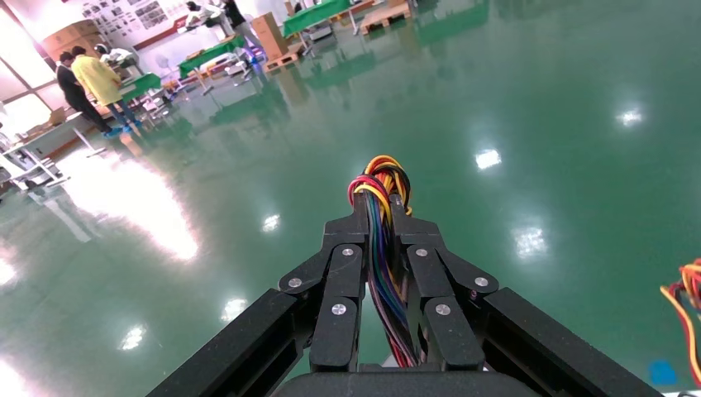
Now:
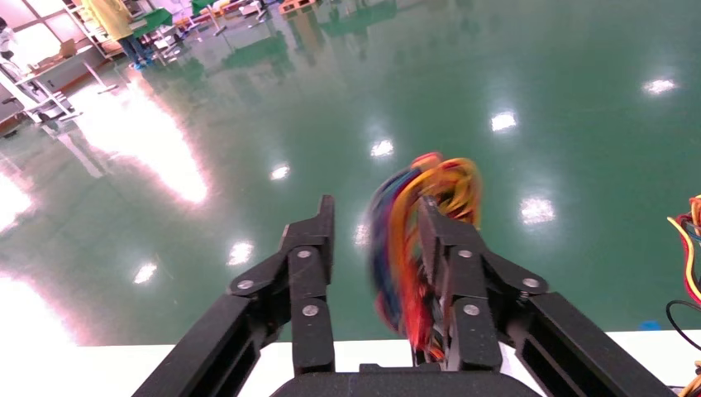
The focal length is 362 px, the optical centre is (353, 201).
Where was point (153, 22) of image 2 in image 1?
[142, 87]
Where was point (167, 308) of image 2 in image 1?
[157, 379]
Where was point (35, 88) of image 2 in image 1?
[23, 157]
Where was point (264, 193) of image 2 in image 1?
[255, 248]
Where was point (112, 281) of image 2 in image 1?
[98, 354]
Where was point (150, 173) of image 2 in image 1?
[139, 235]
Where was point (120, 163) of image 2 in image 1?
[108, 226]
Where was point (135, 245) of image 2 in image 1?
[123, 312]
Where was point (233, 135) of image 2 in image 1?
[222, 191]
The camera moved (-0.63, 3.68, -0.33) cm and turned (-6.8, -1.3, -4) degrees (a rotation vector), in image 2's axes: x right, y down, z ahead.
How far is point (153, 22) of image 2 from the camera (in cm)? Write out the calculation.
In image 1: (142, 87)
Lens distortion: small
Corrected for the turn = (142, 87) rotated by (6.8, 1.3, 4) degrees = (153, 25)
Parallax in y = 25 - 22 = 3 px, too small to triangulate
Estimated depth ≈ 684.5 cm
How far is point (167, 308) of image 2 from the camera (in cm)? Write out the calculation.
In image 1: (157, 379)
Lens distortion: small
Corrected for the turn = (157, 379) rotated by (6.8, 1.3, 4) degrees = (166, 314)
Parallax in y = 314 - 308 = 6 px, too small to triangulate
Estimated depth ≈ 181.4 cm
